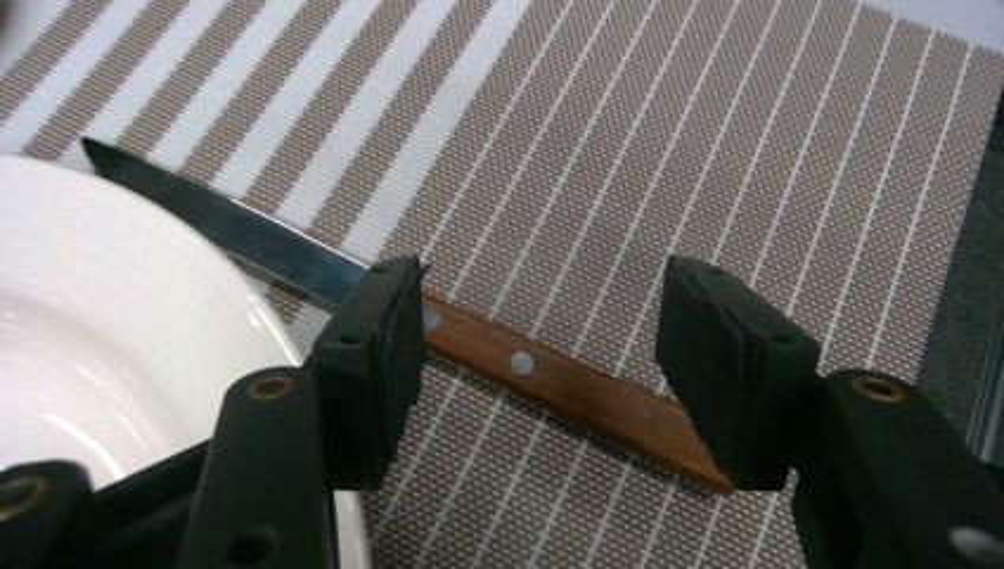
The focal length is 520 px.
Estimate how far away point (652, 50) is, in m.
0.163
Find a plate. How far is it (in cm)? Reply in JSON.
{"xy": [140, 325], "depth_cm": 10.6}
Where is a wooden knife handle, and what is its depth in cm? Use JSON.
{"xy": [605, 404], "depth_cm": 13.1}
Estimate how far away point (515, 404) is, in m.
0.140
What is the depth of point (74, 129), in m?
0.154
